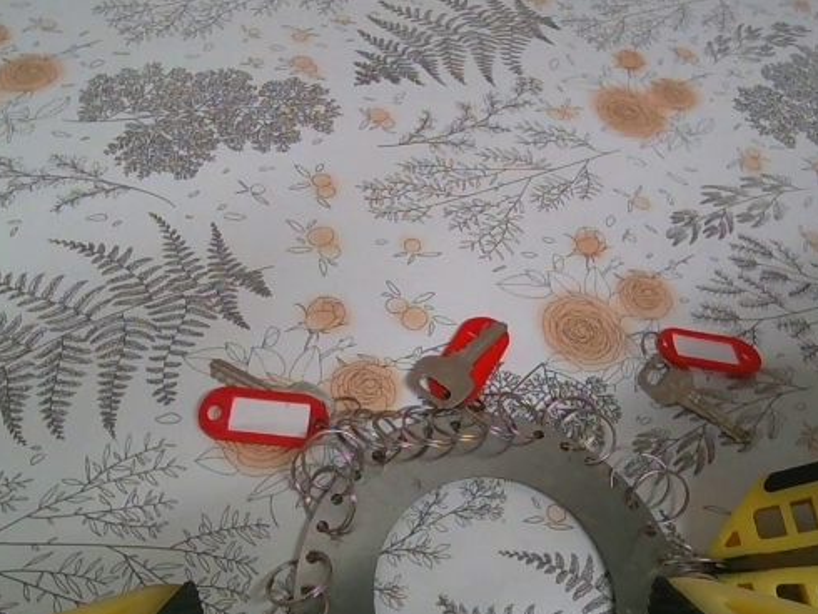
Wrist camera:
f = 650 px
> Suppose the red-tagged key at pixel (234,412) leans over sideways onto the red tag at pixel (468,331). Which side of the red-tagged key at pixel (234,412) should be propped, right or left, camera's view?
Right.
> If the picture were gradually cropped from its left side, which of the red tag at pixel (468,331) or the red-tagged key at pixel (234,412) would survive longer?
The red tag.
